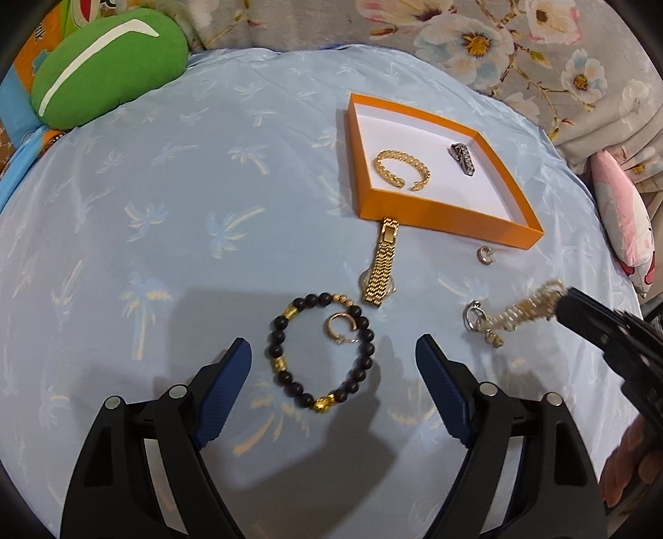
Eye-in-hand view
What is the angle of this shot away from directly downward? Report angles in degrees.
32

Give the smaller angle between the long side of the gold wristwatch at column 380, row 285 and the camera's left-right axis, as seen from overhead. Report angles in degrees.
72

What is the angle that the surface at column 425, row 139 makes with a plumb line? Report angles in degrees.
88

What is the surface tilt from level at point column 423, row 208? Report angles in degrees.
88

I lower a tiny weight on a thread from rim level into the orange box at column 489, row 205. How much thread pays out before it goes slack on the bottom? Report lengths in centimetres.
3.0

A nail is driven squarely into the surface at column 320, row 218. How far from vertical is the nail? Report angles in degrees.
0

